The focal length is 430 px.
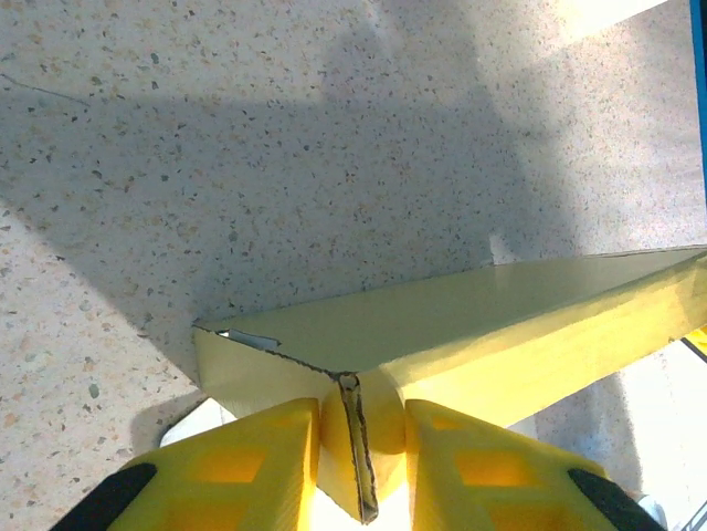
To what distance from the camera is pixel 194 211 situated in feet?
0.635

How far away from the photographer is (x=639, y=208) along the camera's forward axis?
1.485 feet

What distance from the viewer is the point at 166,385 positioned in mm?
184

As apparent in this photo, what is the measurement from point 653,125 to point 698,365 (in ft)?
0.989

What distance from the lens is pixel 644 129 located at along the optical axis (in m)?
0.467

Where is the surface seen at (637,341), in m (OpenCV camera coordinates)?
(0.105, 0.028, 0.157)

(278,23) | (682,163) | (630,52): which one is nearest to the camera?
(278,23)

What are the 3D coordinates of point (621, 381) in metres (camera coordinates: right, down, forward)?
(0.262, 0.113, 0.416)

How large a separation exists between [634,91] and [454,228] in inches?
12.95

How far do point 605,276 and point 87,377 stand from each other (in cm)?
21.2

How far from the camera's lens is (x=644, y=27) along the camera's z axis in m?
0.476

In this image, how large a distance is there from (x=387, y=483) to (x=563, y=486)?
0.137 ft

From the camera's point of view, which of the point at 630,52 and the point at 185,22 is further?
the point at 630,52

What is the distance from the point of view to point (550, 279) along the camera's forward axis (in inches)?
7.35

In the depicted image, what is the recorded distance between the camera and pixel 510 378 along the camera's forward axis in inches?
4.51

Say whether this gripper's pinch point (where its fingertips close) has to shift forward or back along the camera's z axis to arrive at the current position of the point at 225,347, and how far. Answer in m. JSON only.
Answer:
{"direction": "forward", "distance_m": 0.059}

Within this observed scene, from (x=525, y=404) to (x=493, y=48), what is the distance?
29.0 cm

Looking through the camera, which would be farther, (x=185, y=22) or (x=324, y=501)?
(x=324, y=501)

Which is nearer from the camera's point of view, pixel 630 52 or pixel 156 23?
pixel 156 23

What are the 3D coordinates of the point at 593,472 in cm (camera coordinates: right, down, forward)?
(3.5, 3.0, 6.1)

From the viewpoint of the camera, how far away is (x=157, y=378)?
0.182 metres

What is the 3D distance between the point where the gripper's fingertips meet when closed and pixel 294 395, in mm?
20

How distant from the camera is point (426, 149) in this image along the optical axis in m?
0.277

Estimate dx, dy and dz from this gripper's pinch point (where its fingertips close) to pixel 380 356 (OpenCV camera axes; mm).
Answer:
(5, -13, 5)

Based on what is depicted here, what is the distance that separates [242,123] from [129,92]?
4.9 centimetres

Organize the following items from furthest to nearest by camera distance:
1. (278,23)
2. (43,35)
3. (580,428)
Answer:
(580,428) → (278,23) → (43,35)

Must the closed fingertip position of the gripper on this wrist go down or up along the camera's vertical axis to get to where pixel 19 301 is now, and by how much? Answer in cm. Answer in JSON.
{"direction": "up", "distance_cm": 2.1}
